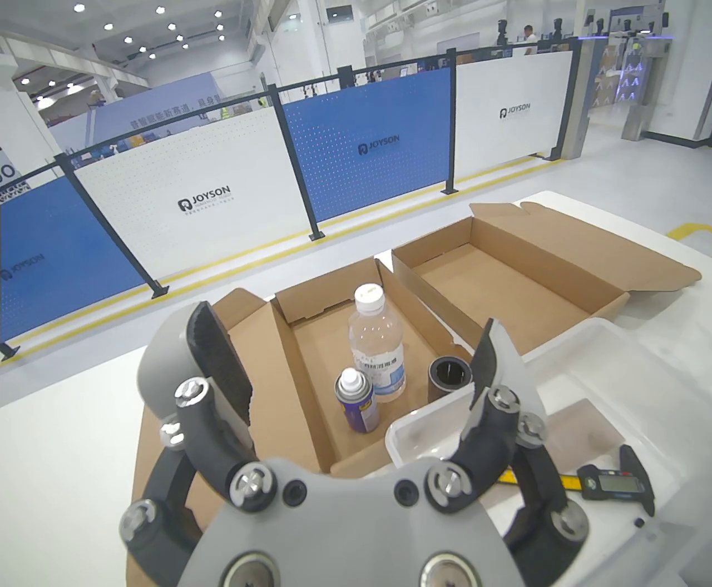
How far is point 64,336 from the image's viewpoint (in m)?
2.026

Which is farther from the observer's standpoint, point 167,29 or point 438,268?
point 167,29

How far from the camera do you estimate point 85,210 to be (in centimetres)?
178.6

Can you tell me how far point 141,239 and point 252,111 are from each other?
1308mm

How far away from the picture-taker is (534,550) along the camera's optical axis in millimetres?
59

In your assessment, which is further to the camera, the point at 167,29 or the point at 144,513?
the point at 167,29

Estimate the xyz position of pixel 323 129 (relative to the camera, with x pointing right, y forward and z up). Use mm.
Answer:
(-220, 2041, 1385)

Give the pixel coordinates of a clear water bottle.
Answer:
(377, 342)

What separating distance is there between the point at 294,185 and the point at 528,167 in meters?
2.517

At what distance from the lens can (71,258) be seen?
1911mm

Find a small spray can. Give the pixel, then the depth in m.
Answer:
(357, 400), 0.290 m

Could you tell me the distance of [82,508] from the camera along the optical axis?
33.4 centimetres

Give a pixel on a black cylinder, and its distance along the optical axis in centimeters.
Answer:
(448, 377), 33.2 centimeters

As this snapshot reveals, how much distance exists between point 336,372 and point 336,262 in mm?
1780

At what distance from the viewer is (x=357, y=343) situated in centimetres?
30.0

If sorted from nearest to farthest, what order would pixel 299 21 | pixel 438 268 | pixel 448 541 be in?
pixel 448 541 < pixel 438 268 < pixel 299 21

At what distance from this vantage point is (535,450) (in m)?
0.078

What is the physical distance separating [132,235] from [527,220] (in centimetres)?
256.2

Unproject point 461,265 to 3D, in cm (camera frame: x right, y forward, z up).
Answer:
(23.4, 56.3, 8.5)

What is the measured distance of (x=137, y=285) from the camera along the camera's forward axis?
2.227 meters
